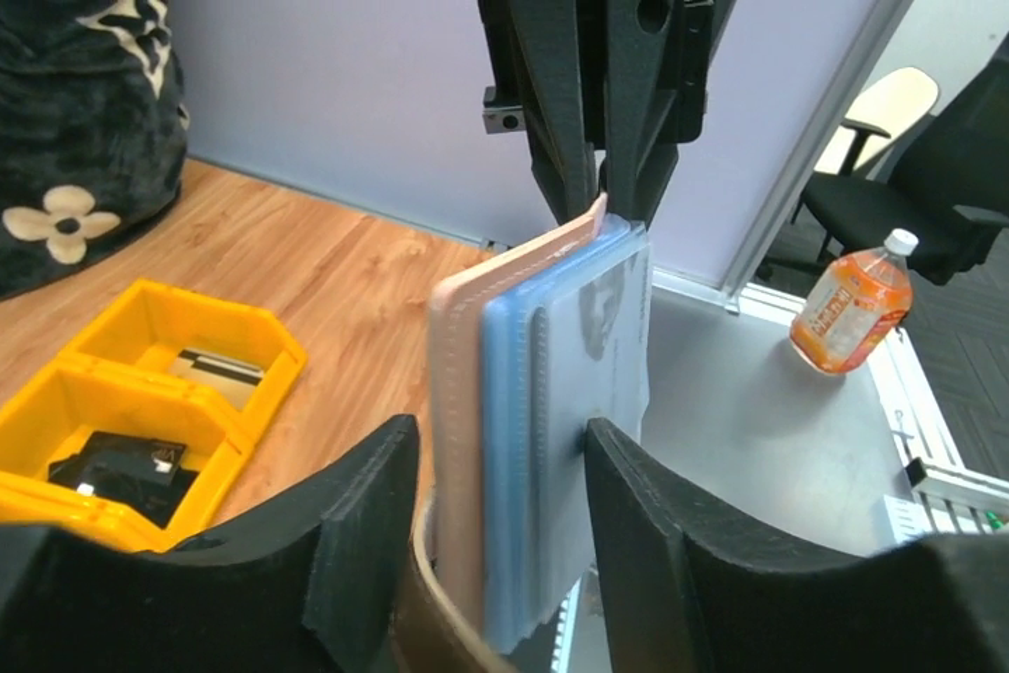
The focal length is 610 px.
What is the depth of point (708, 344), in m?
0.83
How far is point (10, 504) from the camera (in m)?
0.42
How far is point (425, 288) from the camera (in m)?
0.80
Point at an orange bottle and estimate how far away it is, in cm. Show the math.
Pixel: (861, 297)
Edge pixels: (806, 358), (914, 237)
Apparent size = sqrt((914 - 806)**2 + (358 - 237)**2) = 162 px
Real size ~ 19.6 cm
Distance = focal length * real size / apparent size = 610 * 19.6 / 162 = 73.8 cm
